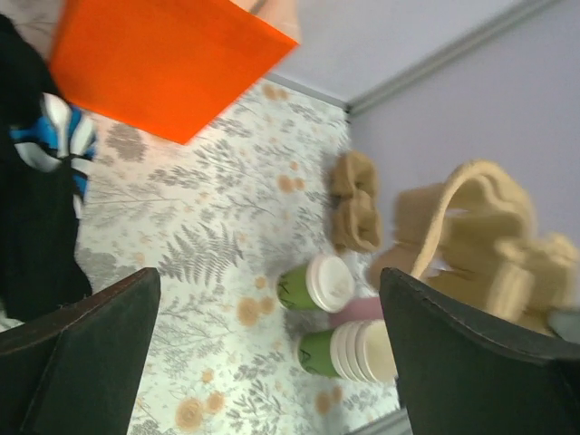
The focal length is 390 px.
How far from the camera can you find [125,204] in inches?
20.87

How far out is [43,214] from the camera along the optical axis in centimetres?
35.7

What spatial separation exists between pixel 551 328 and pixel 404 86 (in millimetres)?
765

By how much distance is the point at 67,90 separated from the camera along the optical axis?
0.488 meters

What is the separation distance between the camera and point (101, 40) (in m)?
0.419

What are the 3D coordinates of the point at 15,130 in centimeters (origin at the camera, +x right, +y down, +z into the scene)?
(-28.8, -9.2, 39.7)

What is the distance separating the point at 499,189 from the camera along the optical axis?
20.2cm

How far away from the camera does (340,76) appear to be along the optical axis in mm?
907

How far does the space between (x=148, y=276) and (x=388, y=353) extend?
52.1 centimetres

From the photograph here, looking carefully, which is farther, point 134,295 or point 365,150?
point 365,150

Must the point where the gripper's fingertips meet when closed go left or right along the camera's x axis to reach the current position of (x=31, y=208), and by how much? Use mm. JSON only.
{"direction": "left", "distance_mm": 231}

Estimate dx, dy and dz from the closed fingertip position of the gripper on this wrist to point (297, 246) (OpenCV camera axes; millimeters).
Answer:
(21, 34, 593)

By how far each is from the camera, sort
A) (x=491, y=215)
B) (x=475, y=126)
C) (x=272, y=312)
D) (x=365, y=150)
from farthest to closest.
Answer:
(x=365, y=150) > (x=475, y=126) > (x=272, y=312) > (x=491, y=215)

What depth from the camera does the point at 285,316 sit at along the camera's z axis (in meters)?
0.675

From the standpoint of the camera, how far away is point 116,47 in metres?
0.429

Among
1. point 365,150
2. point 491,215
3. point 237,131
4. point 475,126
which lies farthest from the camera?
point 365,150

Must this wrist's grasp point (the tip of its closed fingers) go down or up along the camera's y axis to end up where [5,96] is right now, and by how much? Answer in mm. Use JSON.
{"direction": "up", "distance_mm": 141}

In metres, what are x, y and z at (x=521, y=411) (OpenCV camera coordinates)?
(0.039, 0.033, 0.066)

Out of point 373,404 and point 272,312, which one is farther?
point 373,404

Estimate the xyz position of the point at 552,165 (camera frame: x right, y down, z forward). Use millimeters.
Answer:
(485, -96, 731)

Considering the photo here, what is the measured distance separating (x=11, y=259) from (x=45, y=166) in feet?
0.338

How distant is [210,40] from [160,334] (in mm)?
374

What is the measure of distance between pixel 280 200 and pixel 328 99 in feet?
1.151

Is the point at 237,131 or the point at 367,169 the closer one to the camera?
the point at 237,131

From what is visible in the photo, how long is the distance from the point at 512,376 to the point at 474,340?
1.3cm

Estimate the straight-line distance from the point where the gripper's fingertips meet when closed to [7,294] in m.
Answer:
0.345

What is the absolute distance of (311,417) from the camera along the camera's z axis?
65.2cm
